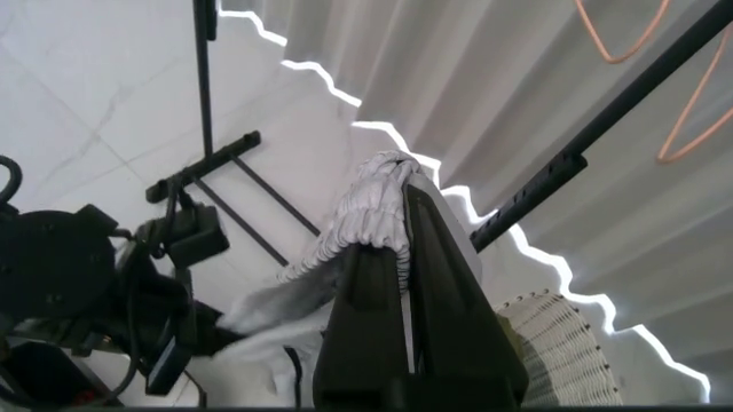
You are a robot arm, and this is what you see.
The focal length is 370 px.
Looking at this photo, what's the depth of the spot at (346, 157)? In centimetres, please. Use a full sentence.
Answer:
In this image, the depth of the spot at (346, 157) is roughly 136 centimetres.
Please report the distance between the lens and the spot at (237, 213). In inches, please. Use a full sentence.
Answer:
Seen from the camera, the spot at (237, 213) lies at a depth of 43 inches.
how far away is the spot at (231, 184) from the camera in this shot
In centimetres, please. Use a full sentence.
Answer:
Measured from the camera, the spot at (231, 184) is 115 centimetres away.
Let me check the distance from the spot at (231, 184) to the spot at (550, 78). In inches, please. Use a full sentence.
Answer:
The estimated distance from the spot at (550, 78) to the spot at (231, 184) is 39 inches.
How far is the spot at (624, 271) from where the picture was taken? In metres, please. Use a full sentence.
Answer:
The spot at (624, 271) appears at a camera distance of 1.18 metres.
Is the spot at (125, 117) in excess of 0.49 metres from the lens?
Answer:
Yes
